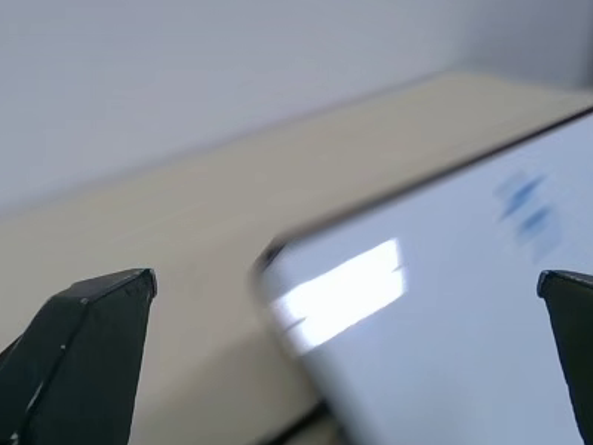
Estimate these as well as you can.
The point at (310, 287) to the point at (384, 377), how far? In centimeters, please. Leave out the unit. 4.1
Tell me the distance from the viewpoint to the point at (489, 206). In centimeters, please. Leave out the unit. 24.0
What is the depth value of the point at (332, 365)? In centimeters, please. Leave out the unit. 20.0
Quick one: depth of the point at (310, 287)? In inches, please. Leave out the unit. 8.3
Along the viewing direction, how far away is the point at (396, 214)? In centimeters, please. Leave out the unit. 22.9
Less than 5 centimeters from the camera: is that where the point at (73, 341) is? nope
